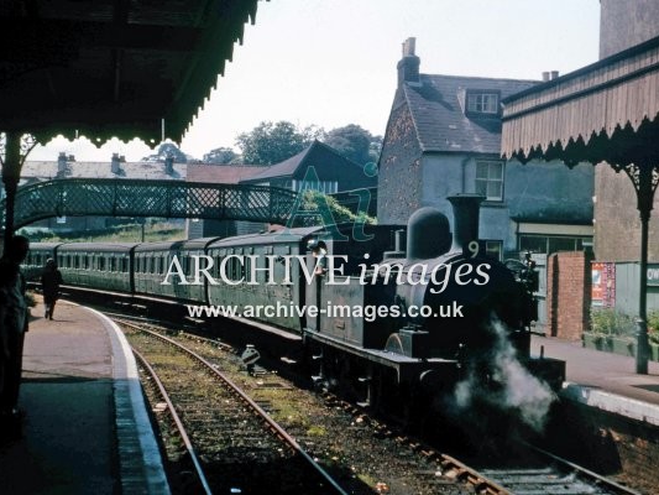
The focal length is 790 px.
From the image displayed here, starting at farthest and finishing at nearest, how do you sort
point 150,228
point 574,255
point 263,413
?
point 150,228 → point 574,255 → point 263,413

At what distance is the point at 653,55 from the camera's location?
334 inches

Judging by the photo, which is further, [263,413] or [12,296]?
[263,413]

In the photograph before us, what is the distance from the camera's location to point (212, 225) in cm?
5135

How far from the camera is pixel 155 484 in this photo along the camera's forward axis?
5.66 meters

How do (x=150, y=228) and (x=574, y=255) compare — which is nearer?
(x=574, y=255)

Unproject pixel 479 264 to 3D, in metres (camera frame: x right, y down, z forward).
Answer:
(1.75, 0.19, 9.29)

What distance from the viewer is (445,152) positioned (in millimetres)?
28530

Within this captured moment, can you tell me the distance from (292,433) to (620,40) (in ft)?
52.8

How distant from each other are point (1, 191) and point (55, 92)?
72.0 metres

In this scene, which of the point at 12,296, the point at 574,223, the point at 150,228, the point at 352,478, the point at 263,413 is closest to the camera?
the point at 12,296

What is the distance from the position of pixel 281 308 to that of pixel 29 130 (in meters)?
6.70

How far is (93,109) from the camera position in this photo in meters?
8.26

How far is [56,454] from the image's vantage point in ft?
21.1

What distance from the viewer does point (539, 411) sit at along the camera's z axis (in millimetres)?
9314

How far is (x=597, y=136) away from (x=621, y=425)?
3.90m

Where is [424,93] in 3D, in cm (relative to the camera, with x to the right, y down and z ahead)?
(373, -603, 3117)

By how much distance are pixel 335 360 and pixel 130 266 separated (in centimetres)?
1853

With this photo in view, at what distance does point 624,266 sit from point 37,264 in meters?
29.9

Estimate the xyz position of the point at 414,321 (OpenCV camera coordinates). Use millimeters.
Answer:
(1010, 871, 9414)

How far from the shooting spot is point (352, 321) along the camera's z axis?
10.4m

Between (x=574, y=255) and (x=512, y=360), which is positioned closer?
(x=512, y=360)

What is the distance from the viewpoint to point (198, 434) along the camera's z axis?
974 centimetres
